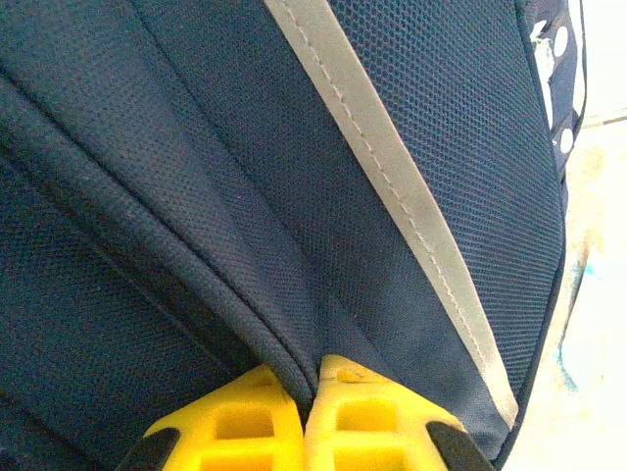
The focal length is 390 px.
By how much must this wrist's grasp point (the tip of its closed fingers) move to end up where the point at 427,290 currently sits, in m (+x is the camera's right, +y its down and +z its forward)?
(0.034, -0.019, 0.019)

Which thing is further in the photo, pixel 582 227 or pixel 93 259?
pixel 582 227

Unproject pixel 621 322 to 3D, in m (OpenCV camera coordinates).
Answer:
(0.470, 0.129, 0.573)

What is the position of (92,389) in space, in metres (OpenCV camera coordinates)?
(-0.044, 0.031, 0.078)

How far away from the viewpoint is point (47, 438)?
0.077m

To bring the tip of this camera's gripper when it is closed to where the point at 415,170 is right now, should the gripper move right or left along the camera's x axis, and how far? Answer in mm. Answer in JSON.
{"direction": "right", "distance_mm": 26}

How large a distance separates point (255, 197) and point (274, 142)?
13 millimetres

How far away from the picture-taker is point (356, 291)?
0.342 feet

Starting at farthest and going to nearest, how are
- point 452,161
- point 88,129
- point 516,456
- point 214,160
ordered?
point 516,456 → point 452,161 → point 214,160 → point 88,129

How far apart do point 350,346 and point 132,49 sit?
83 mm

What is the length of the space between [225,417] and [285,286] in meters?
0.030

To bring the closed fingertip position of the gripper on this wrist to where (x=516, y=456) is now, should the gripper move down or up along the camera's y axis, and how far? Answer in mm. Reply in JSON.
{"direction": "down", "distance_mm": 164}

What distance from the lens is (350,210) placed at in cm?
9.6

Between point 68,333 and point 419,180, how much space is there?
8.6cm

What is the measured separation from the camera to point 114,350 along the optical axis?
0.078m

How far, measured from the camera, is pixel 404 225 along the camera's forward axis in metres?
0.102

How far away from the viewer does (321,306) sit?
0.320ft

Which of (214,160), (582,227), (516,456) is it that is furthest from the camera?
(582,227)

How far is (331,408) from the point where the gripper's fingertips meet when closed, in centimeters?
2.6

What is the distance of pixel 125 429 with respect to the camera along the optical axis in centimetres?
8.3

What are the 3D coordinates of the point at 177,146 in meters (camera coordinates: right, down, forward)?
(-0.023, -0.016, 0.067)

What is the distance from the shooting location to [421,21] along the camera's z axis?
0.090m

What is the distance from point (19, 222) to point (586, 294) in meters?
0.570

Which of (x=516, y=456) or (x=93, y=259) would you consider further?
(x=516, y=456)

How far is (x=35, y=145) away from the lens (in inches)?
2.11

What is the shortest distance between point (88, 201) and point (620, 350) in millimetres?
730

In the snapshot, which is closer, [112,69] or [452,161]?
[112,69]
